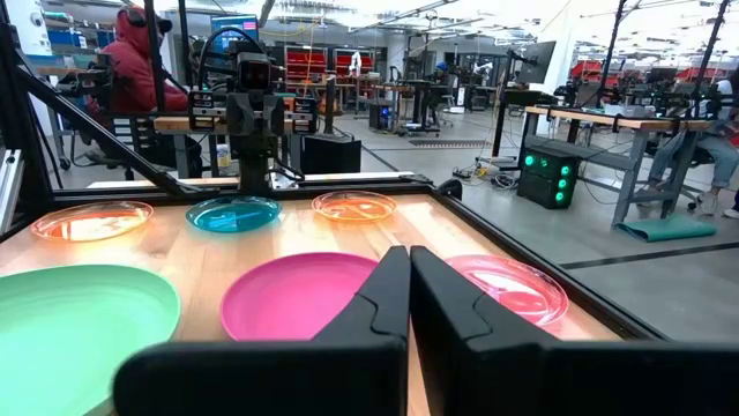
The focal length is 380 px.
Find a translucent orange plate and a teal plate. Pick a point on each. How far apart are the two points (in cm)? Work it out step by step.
Translucent orange plate: at (94, 221), depth ≈ 59.1 cm
Teal plate: at (226, 214), depth ≈ 63.1 cm
Gap across the image ≈ 19.8 cm
Depth gap = 63.1 - 59.1 = 4.0 cm
Distance = √(gap across the image² + depth gap²) = √(19.8² + 4.0²) = 20.2 cm
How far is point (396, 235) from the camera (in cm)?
60.4
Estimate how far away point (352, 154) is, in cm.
226.1
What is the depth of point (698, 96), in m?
2.745
